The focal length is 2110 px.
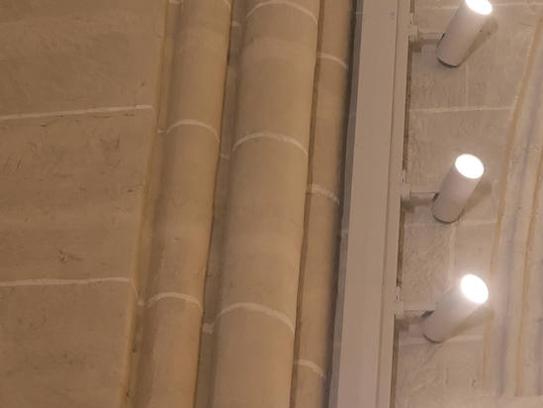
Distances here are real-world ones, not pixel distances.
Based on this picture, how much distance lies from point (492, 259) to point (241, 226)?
66 cm

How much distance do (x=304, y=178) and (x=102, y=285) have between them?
64 cm

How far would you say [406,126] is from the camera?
224 inches

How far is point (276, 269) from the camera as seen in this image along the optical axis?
5149mm

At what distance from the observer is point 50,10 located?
5581 mm

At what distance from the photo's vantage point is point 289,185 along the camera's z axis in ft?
17.4

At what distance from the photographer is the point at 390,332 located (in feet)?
17.3

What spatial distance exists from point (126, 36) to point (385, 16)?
772mm

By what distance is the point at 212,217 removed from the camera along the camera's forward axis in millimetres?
5294

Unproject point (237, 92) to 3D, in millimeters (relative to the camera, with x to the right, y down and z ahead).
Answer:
(-88, -291, 5511)

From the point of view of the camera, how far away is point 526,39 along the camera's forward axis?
5.79 m

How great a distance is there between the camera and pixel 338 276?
535 centimetres

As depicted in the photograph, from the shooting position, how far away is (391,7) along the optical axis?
5827mm

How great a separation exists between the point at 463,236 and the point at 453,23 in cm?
62

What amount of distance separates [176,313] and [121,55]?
78 centimetres

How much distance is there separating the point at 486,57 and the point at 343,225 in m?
0.69

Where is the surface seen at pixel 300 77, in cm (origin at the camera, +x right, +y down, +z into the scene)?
(7, -33, 550)

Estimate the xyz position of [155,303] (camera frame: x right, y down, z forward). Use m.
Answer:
(-0.28, 0.24, 5.08)
